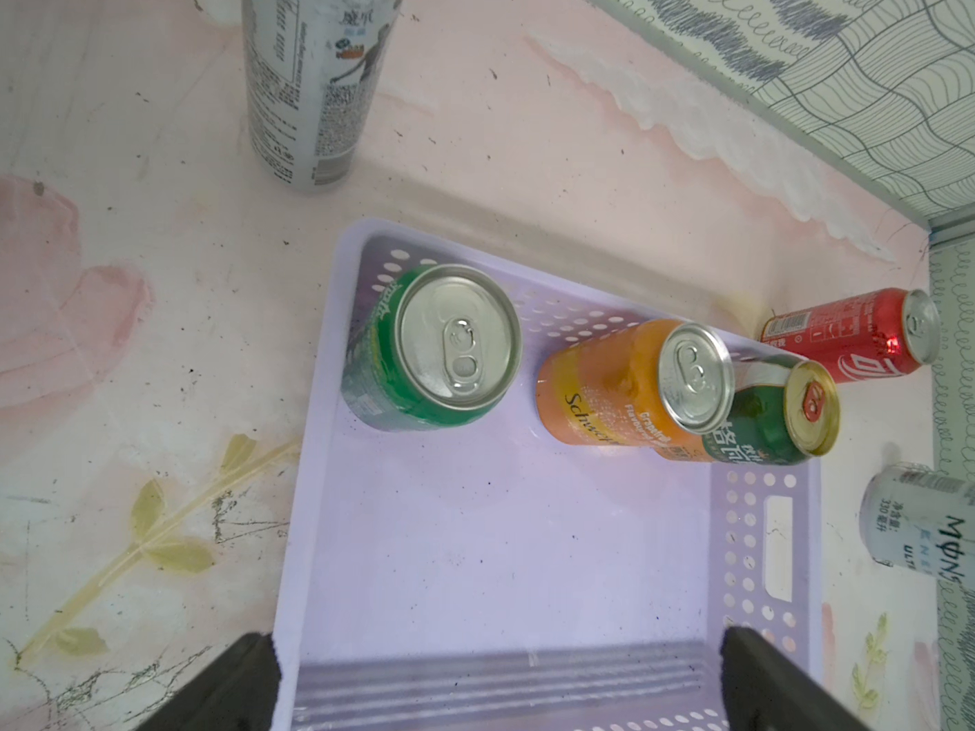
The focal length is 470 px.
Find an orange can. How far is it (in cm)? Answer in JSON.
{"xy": [641, 386], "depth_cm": 23.4}
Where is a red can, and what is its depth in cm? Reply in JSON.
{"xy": [872, 334], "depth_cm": 35.3}
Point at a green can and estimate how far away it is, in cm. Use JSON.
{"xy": [434, 348], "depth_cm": 18.1}
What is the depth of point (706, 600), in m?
0.38
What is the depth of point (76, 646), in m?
0.21
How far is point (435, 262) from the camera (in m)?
0.23
